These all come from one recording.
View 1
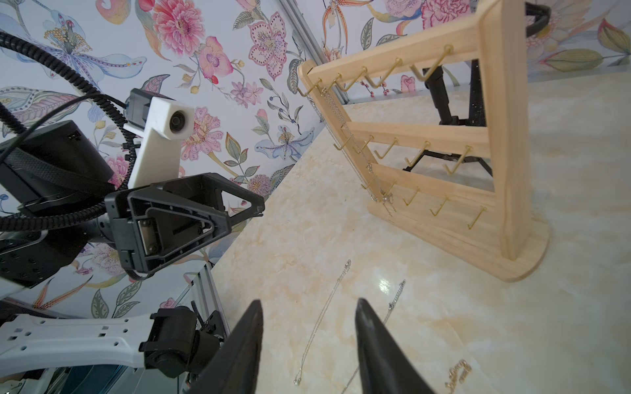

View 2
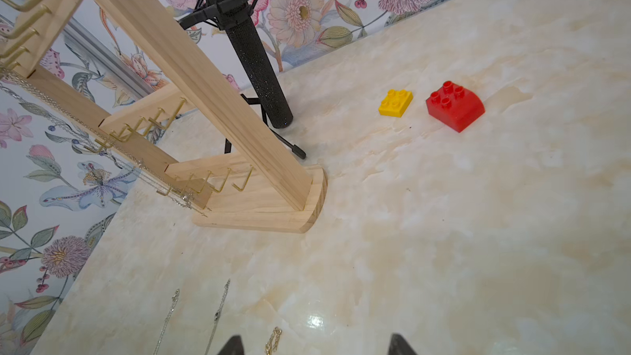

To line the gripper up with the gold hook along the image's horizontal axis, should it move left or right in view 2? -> left
